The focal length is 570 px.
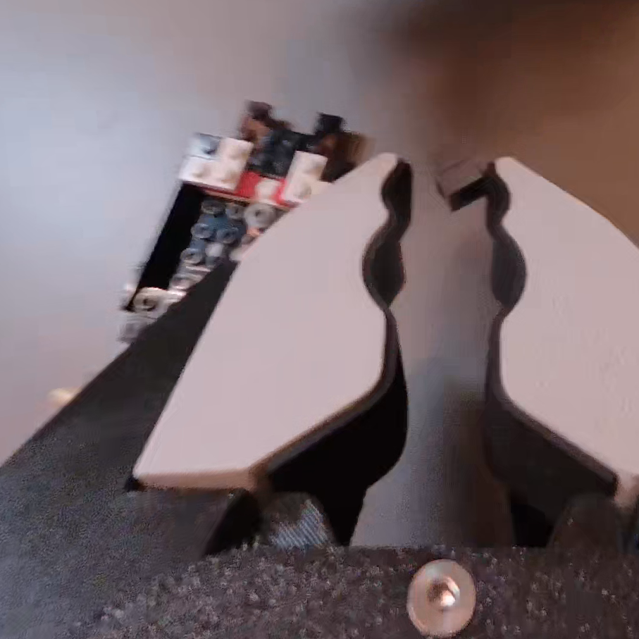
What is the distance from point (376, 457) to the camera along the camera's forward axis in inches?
3.04

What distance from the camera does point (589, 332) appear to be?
0.249 feet

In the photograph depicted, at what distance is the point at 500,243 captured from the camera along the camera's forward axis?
95 millimetres

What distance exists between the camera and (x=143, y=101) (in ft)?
0.662

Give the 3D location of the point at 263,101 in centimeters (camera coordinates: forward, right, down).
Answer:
(19.0, -1.8, -7.4)

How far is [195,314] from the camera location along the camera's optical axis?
0.090 meters

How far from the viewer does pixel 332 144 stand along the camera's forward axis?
173mm

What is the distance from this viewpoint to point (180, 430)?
76mm

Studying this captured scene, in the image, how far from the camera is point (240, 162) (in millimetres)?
175

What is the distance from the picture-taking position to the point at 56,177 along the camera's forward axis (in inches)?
8.01

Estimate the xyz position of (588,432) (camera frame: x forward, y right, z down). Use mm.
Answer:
(66, 32, 13)

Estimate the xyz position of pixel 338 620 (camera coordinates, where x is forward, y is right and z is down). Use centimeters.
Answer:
(5.4, 0.3, 2.4)
